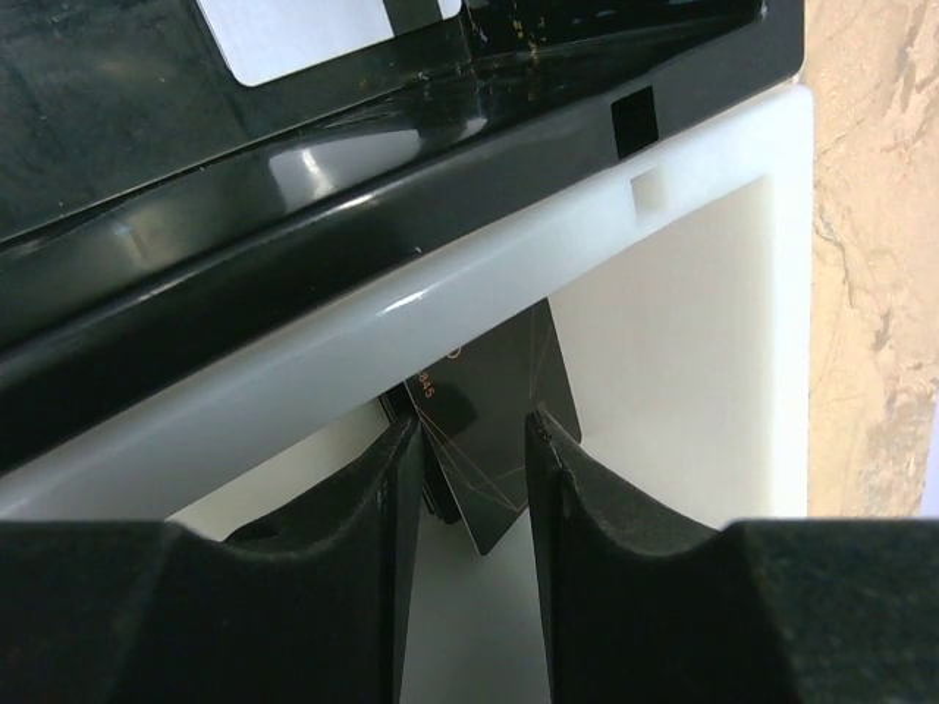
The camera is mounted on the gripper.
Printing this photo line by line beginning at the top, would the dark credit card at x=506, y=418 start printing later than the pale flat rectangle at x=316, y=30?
yes
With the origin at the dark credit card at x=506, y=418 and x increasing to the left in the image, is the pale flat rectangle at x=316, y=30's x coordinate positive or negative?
positive
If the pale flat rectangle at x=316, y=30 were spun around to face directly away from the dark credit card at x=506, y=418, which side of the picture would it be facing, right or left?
left
